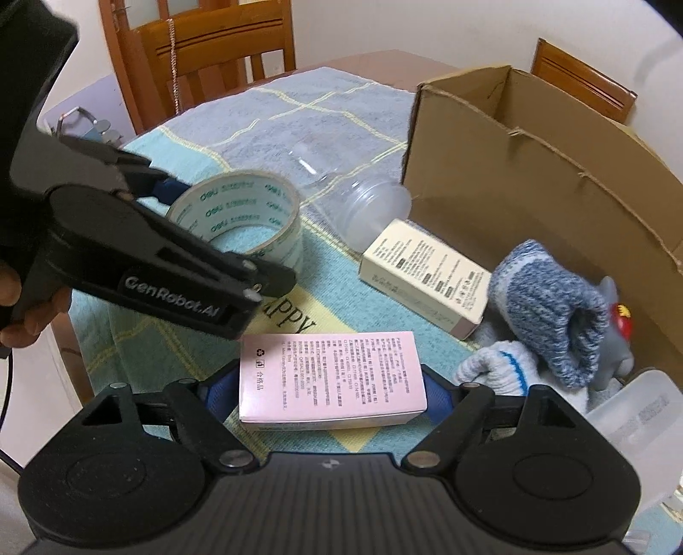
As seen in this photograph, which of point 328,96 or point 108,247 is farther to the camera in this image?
point 328,96

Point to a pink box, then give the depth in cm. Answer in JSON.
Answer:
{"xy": [333, 367], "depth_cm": 11.9}

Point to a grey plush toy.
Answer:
(615, 337)

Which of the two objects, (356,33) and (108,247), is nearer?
(108,247)

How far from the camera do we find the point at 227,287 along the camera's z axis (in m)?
0.107

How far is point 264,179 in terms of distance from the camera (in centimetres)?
19.3

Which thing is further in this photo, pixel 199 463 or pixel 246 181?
pixel 246 181

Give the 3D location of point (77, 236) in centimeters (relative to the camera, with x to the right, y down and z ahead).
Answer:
(-7.1, -1.5, 6.6)

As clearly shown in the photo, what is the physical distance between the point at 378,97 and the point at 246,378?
1.324 feet

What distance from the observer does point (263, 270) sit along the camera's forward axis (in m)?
0.144

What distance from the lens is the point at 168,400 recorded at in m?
0.078

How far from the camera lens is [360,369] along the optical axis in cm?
11.9

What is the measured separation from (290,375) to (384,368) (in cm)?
3.6

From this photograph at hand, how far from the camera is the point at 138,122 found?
125.1cm

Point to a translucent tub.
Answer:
(640,410)

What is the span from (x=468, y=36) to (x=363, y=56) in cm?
71.4

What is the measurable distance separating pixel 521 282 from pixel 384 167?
0.608 ft

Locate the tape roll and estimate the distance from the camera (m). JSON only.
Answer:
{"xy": [239, 201], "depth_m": 0.207}

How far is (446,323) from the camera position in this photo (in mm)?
176

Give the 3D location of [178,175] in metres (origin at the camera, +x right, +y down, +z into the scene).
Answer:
(-0.148, -0.111, 0.262)

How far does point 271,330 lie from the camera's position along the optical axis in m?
0.180
